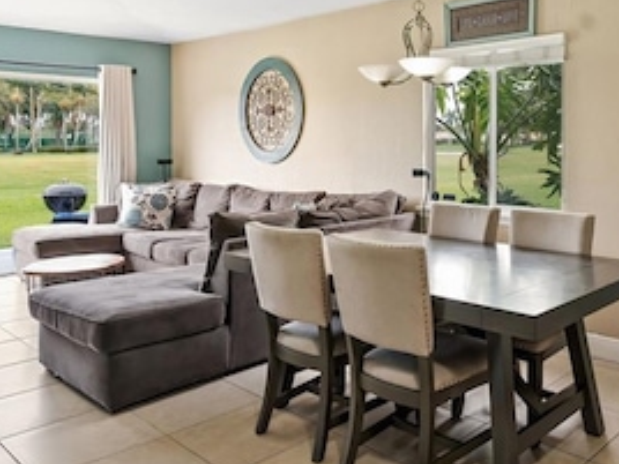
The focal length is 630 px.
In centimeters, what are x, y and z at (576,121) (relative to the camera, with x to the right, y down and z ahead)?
(168, -69, 365)

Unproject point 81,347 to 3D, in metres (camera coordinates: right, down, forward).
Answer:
(-1.11, 0.56, 3.60)

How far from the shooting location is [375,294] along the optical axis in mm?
2356

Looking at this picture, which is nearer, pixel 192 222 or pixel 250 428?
pixel 250 428

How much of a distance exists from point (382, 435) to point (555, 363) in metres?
1.35

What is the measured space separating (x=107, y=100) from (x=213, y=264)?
4027mm

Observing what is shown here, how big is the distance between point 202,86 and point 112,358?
4.40 metres

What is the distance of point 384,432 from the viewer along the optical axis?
3.04 metres

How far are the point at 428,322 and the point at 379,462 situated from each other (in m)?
0.83

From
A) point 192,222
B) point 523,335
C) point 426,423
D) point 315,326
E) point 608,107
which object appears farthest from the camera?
point 192,222

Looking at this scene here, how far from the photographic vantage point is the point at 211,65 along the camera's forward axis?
23.0 ft

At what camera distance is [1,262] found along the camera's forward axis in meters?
6.99

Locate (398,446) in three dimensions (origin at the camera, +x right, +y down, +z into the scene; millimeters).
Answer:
(423, 937, 2894)

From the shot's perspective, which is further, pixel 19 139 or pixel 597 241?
pixel 19 139

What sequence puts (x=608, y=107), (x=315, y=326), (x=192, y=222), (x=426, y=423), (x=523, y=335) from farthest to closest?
1. (x=192, y=222)
2. (x=608, y=107)
3. (x=315, y=326)
4. (x=426, y=423)
5. (x=523, y=335)

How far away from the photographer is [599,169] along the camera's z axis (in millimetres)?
3563

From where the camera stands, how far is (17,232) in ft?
21.4

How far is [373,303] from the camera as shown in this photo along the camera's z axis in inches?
93.7

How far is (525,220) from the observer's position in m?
3.22

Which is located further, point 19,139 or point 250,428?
point 19,139

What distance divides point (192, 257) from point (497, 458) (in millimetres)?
3490

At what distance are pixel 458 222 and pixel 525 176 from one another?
0.83 meters

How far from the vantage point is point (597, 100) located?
11.5 ft
